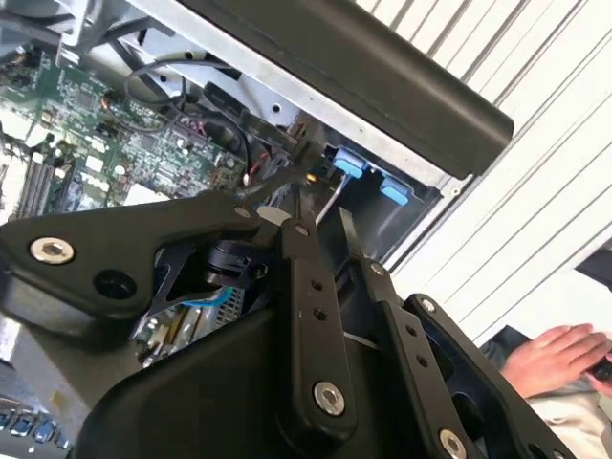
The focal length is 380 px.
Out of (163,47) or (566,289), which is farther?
(566,289)

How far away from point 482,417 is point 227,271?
0.247ft

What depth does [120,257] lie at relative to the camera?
7.3cm

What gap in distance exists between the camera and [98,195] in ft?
1.201

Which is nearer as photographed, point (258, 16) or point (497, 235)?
point (258, 16)

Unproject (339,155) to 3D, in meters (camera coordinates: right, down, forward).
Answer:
(0.019, -0.038, 0.200)

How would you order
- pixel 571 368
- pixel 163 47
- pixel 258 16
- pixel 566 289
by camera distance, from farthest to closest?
pixel 571 368 → pixel 566 289 → pixel 163 47 → pixel 258 16

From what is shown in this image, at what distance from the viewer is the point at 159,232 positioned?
0.086 m

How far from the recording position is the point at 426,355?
8.7 cm

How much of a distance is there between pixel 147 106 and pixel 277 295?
29.0cm

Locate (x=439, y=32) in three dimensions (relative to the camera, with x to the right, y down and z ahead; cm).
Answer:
(10.8, -15.7, 30.1)

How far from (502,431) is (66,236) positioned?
100 millimetres

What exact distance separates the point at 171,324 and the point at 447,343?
1.311 ft

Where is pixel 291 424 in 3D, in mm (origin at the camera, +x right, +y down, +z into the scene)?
(-2, 32, 61)

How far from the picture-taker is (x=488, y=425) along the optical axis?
0.088 m

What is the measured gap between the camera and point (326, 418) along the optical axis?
0.202ft

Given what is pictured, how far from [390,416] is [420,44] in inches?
12.07

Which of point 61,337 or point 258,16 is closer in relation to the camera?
point 61,337

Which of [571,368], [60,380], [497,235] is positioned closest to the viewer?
[60,380]

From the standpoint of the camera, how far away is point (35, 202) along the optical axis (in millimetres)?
351

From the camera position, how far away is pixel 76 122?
0.331 meters

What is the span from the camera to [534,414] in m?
0.088

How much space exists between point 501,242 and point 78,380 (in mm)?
436
